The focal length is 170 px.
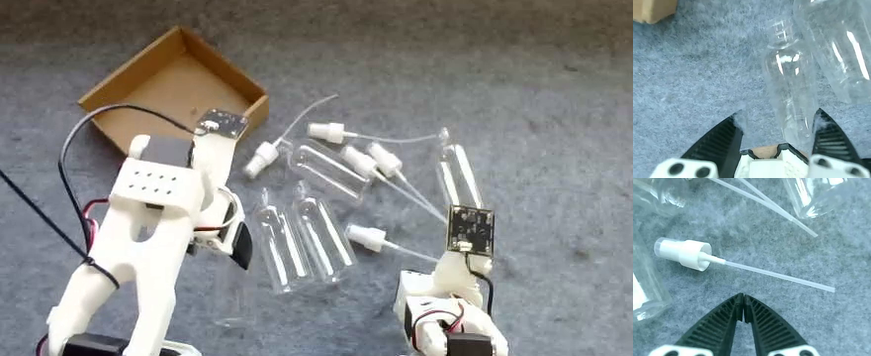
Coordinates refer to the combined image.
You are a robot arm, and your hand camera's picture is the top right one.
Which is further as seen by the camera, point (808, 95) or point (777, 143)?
point (777, 143)

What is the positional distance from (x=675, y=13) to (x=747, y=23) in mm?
59

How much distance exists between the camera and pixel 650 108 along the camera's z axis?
191mm

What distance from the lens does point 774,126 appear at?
0.656ft

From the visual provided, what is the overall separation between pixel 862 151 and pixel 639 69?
0.28 metres

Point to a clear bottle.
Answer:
[792, 93]

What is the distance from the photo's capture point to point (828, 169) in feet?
0.23

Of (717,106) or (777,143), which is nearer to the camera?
(717,106)

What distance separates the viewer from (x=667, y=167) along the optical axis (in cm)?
7.4

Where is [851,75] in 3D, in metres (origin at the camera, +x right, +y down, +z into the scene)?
(0.096, -0.012, 0.162)

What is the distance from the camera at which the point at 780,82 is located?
0.17 metres

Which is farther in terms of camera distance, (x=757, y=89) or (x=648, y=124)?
(x=648, y=124)

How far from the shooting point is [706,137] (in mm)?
98

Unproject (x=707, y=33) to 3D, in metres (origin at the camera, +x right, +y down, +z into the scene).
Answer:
(-0.037, -0.047, 0.143)

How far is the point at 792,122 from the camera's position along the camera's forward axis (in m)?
0.20

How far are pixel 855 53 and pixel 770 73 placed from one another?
0.08 meters

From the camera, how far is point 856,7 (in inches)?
5.12

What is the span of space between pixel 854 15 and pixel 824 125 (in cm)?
9.4
